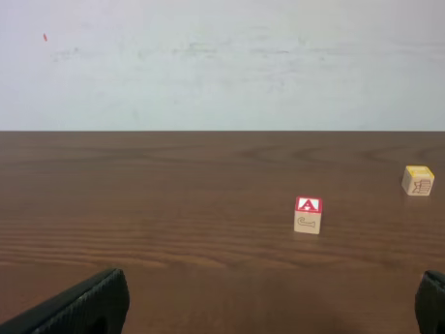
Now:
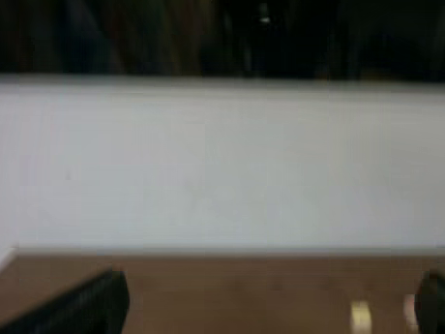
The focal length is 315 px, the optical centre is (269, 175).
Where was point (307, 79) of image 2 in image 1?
out of view
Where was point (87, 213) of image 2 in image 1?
[71, 71]
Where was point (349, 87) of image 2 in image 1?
out of view
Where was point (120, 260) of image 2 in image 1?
[114, 133]
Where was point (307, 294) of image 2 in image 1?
[344, 157]
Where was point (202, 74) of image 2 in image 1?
out of view
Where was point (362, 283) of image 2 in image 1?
[414, 148]
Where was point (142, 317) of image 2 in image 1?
[136, 175]
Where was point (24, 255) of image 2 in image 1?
[4, 130]
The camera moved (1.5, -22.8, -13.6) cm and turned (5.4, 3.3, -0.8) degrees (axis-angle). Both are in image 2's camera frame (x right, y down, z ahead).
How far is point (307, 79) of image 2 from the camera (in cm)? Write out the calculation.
In image 1: out of view, so can't triangulate
Depth by eye ≈ 68.4 cm
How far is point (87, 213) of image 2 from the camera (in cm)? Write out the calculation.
In image 1: (71, 71)
Lens distortion: small
With the camera's turn undone = (71, 71) rotated by (-5.4, -3.3, 0.8) degrees = (52, 97)
Disparity in y = 97 - 213 = -116 px
Pixels from centre = 97 - 175 = -78 px
Depth = (focal length × move down - pixels from centre × move ahead) / disparity = (315 × (-22.8) - (-78) × (-13.6)) / (-116) = (-7182 - 1060.8) / (-116) = -8242.8 / (-116) = 71.1 cm
